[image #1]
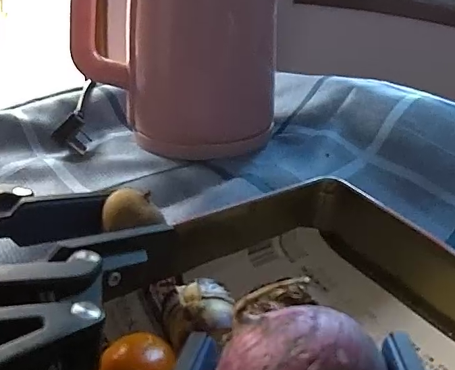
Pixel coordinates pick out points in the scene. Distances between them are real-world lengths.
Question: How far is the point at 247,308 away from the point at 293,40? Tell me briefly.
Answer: Approximately 1.037 m.

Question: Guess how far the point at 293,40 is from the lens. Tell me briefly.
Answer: Maybe 1.090 m.

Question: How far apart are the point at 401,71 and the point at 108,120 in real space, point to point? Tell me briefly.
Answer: Straight line: 1.058 m.

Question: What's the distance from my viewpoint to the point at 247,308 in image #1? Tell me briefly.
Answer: Maybe 0.173 m.

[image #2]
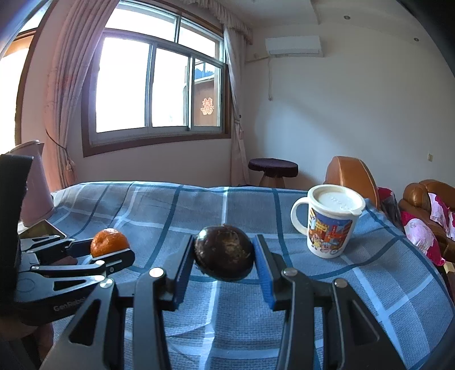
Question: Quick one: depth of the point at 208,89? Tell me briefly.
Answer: About 1.949 m.

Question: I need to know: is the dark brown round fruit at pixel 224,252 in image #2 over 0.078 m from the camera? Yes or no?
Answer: yes

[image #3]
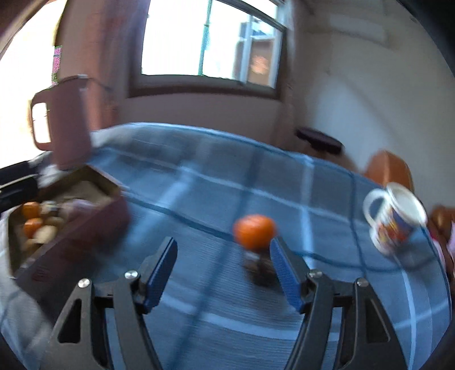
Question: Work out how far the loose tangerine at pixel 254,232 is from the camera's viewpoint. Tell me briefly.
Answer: About 0.182 m.

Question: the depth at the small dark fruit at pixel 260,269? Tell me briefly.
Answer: Close to 0.150 m.

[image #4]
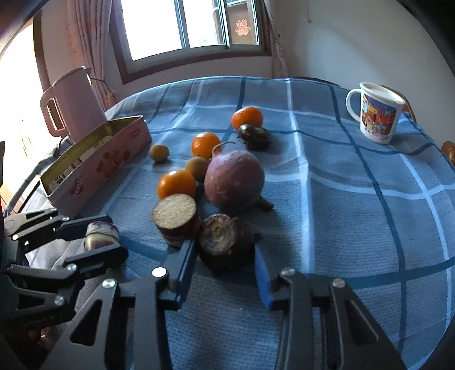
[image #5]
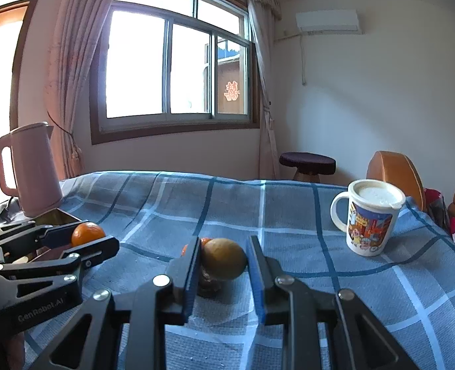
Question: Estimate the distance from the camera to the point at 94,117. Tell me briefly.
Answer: It's roughly 0.997 m from the lens.

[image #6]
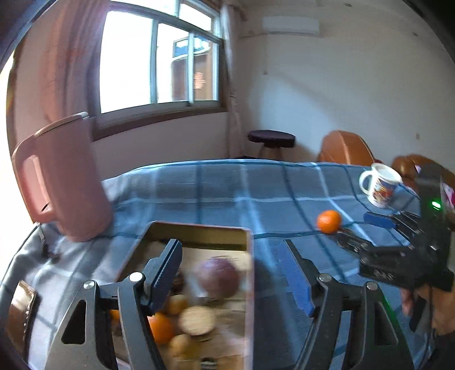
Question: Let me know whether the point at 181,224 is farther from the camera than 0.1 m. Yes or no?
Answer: yes

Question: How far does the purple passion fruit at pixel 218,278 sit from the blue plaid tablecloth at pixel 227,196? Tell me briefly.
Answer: 0.219 m

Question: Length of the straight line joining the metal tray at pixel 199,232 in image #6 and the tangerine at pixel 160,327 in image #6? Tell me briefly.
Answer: My estimate is 0.144 m.

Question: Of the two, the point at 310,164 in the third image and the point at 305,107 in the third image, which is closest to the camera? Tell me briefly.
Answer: I'd say the point at 310,164 in the third image.

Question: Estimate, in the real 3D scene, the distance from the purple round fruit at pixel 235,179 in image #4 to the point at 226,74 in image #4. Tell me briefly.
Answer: Around 1.794 m.

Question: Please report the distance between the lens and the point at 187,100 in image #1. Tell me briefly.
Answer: It's about 0.342 m away.

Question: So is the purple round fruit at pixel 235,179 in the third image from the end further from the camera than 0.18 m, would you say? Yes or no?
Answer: no

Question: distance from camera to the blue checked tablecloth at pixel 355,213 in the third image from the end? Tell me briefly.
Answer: 0.129 m or so.

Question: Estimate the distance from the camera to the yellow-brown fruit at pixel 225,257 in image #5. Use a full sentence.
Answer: The yellow-brown fruit at pixel 225,257 in image #5 sits about 0.105 m away.

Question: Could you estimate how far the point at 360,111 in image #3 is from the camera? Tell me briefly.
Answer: Close to 1.468 m.

